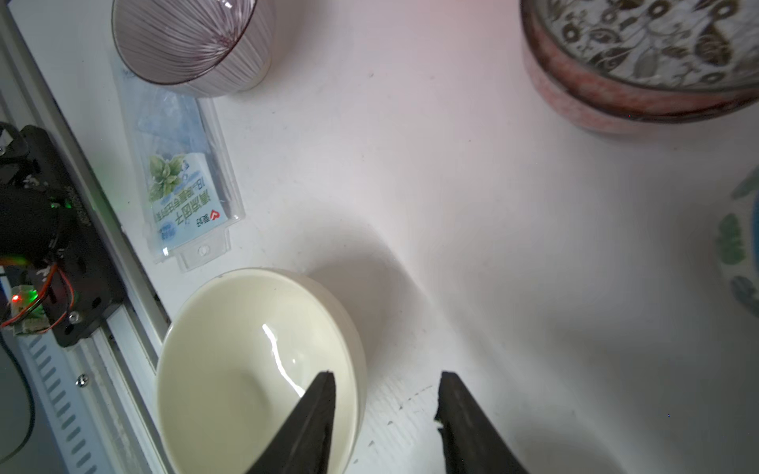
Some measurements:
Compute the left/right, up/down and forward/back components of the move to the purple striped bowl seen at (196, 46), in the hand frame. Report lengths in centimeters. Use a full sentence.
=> To land the fingertips on the purple striped bowl, translate the gripper 15.0 centimeters to the left, 11.9 centimeters up and 18.9 centimeters forward.
